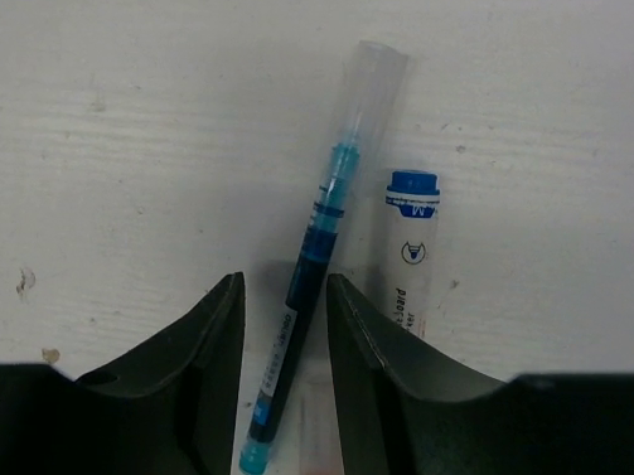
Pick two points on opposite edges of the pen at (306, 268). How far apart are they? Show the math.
Actual size ~ 14.4 cm
Opposite edges: (239, 459), (385, 46)
Size in pixels = sqrt((385 - 239)**2 + (459 - 46)**2) = 438 px
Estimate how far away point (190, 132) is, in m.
0.16
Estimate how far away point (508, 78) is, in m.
0.14
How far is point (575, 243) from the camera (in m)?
0.15
